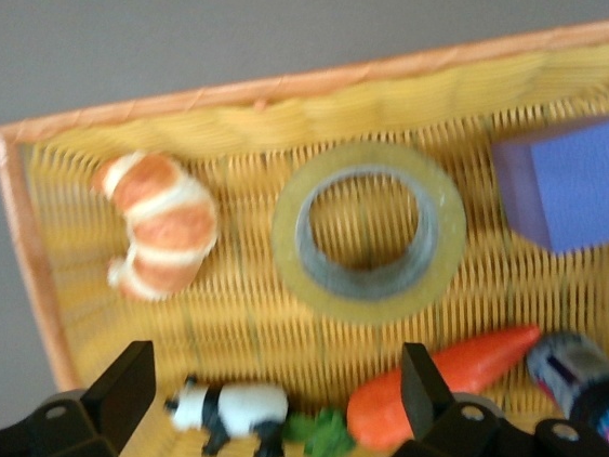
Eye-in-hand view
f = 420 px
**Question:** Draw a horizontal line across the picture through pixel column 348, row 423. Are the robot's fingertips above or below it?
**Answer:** Above.

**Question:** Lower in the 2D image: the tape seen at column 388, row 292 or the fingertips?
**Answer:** The fingertips.

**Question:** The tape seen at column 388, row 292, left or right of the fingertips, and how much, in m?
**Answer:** 0.062 m to the right.

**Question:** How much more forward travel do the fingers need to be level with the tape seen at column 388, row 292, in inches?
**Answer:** 3.8 in.

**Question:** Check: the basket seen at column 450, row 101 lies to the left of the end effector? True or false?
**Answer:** False.

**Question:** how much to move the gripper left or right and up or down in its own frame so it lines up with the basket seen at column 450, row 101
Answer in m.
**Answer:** 0.096 m to the right and 0.117 m up.

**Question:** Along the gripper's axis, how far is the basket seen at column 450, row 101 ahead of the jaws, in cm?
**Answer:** 9.0 cm.

